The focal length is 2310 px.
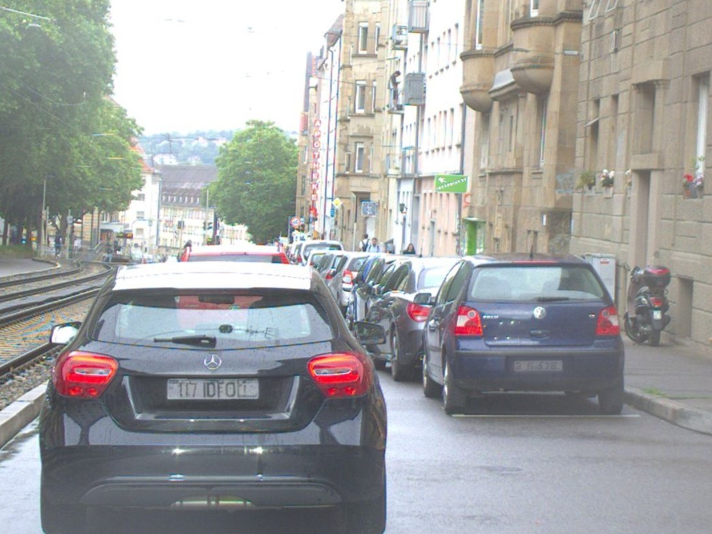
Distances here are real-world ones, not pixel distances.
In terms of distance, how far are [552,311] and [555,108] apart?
33637 mm

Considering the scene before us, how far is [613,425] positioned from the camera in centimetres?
1994

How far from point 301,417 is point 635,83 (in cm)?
3139

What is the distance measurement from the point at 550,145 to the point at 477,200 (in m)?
18.9

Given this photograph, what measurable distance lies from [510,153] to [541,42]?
37.3 feet

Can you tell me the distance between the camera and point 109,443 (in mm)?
11022

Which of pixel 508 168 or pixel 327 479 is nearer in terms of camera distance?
pixel 327 479

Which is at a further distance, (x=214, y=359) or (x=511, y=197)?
(x=511, y=197)

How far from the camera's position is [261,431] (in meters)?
11.0

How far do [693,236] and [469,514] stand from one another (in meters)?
22.3

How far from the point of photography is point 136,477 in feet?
36.0

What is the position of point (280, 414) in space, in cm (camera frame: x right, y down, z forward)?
(-36, 70, 1104)

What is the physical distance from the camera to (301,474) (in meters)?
11.0

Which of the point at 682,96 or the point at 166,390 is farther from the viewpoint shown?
the point at 682,96

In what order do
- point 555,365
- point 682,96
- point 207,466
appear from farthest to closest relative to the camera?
point 682,96 > point 555,365 > point 207,466

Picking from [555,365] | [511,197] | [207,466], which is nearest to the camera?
[207,466]

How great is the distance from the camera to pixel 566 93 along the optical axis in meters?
51.5

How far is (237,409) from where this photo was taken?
11015mm

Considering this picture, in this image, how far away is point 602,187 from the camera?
147ft

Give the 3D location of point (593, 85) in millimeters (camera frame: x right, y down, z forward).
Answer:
(5035, -3816, 49137)

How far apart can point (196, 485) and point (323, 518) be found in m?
0.63

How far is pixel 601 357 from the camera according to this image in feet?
67.2

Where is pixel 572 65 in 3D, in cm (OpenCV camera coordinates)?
(469, -436, 5039)
